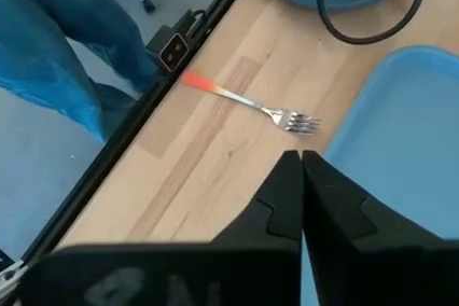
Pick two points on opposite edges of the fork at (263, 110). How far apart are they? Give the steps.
Actual size ≈ 19.5 cm
Edges: (182, 79), (316, 130)
Size in the image = sqrt((316 - 182)^2 + (130 - 79)^2) = 143 px
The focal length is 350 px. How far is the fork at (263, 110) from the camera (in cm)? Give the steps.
Depth = focal length * actual size / size in the image = 350 * 19.5 / 143 = 47.7 cm
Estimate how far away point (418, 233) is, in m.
0.06
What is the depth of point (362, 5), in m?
0.48
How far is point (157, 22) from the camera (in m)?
1.53
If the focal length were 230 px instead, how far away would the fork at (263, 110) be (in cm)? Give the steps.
Depth = focal length * actual size / size in the image = 230 * 19.5 / 143 = 31.4 cm
